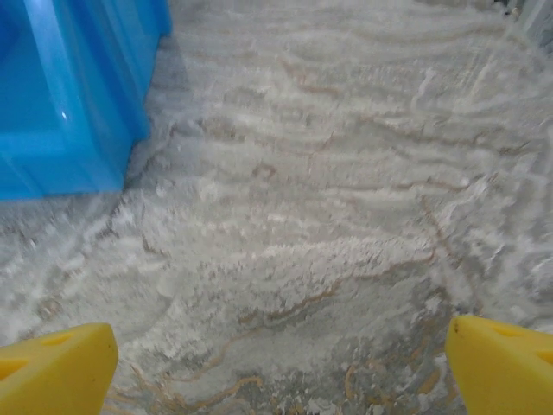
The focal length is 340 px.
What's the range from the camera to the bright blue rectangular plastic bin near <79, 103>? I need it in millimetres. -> The bright blue rectangular plastic bin near <79, 103> has a depth from the camera of 143 mm.
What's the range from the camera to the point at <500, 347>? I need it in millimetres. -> The point at <500, 347> has a depth from the camera of 73 mm.
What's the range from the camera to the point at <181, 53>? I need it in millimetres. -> The point at <181, 53> has a depth from the camera of 293 mm.
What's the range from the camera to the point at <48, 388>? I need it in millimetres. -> The point at <48, 388> has a depth from the camera of 69 mm.
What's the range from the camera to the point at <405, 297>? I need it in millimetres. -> The point at <405, 297> has a depth from the camera of 166 mm.
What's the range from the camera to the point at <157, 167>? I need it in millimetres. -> The point at <157, 167> has a depth from the camera of 217 mm.
